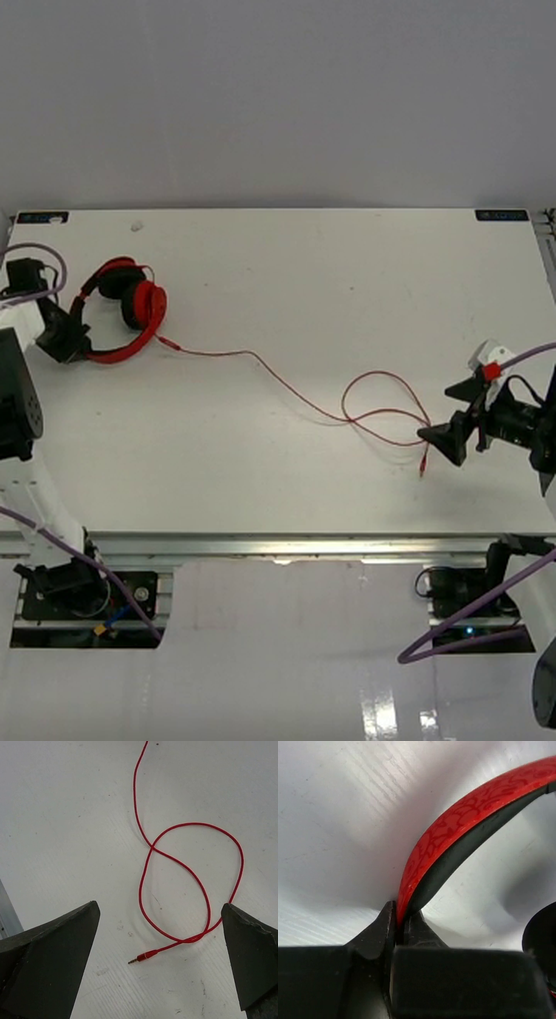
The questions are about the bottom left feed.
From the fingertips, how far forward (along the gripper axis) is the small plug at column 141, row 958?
1.5 cm
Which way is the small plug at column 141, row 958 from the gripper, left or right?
left
